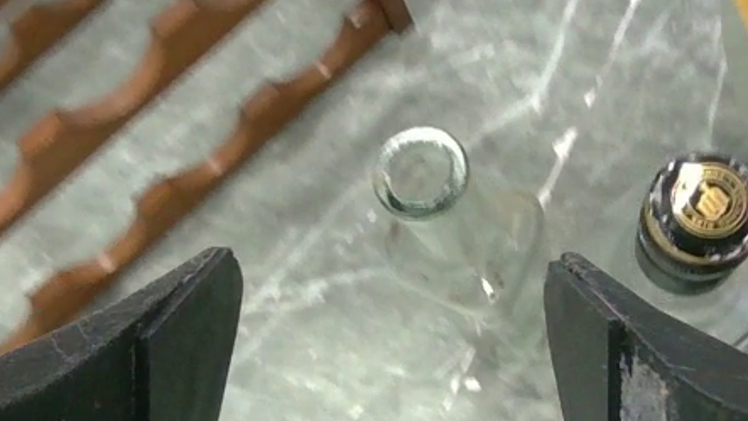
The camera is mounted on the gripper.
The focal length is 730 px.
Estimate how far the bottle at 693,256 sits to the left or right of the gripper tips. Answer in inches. right 2.9
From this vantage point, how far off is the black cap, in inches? 7.0
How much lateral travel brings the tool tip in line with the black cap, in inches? right 2.9
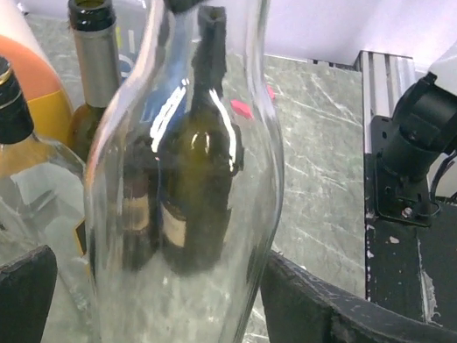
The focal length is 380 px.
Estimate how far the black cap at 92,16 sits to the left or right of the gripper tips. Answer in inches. left 1.7
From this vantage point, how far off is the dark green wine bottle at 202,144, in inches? 3.9
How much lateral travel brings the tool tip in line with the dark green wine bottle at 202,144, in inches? right 0.6
